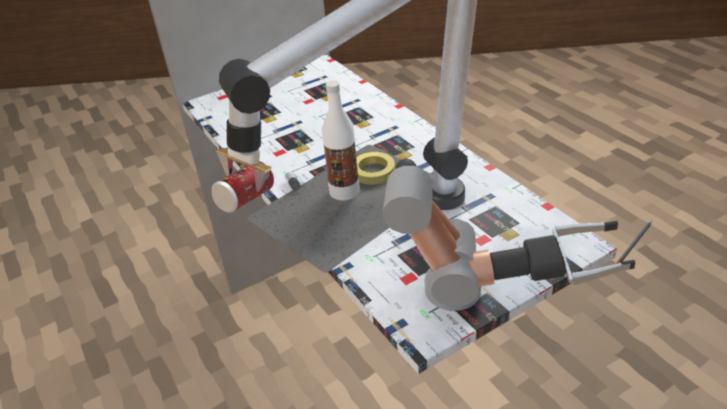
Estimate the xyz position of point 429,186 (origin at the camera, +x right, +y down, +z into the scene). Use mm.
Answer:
(122, -34, 1193)

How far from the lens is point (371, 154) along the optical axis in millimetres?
1707

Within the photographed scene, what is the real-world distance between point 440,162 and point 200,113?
0.887 m

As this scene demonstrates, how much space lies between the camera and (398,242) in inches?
57.65

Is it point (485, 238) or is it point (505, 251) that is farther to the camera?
point (485, 238)

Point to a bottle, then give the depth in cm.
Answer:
(339, 148), 150.4 cm

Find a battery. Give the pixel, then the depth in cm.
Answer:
[292, 181], 163.5 cm

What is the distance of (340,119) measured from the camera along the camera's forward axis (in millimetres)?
1477

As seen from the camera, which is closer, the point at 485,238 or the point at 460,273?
the point at 460,273

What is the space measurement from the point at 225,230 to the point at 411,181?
1382 millimetres

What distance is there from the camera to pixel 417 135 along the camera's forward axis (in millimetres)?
1809

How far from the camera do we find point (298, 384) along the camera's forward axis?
222.8cm

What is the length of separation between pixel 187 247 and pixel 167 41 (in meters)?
1.142

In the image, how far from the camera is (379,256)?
143.3 centimetres

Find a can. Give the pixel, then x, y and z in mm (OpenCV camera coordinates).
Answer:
(238, 189), at (-240, -29, 1248)

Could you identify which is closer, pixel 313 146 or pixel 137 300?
pixel 313 146

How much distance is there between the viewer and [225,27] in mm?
2013

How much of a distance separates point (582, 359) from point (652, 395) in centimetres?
24.2

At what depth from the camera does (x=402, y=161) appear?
1.616m

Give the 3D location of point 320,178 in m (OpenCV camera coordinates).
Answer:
(-0.113, -0.068, 1.680)
